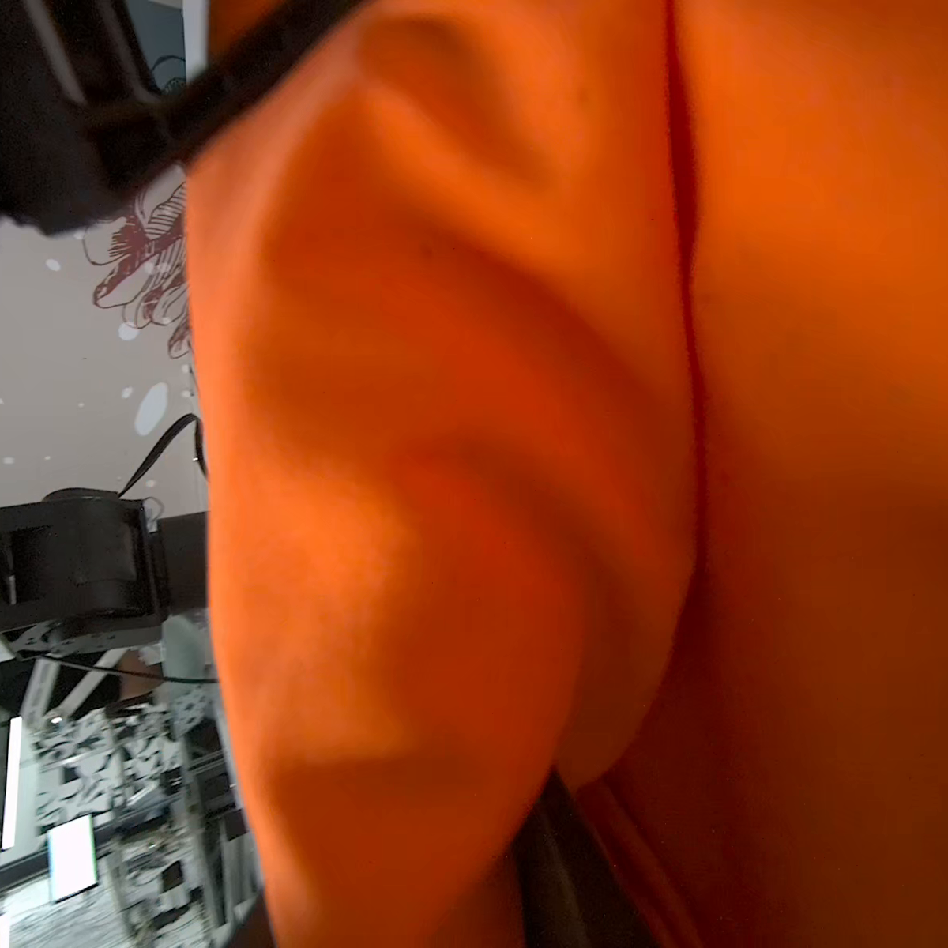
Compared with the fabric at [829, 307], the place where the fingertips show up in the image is lower.
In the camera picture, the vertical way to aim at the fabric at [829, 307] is up.
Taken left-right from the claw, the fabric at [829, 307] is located 0.043 meters to the right.
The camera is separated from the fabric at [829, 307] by 0.058 meters.
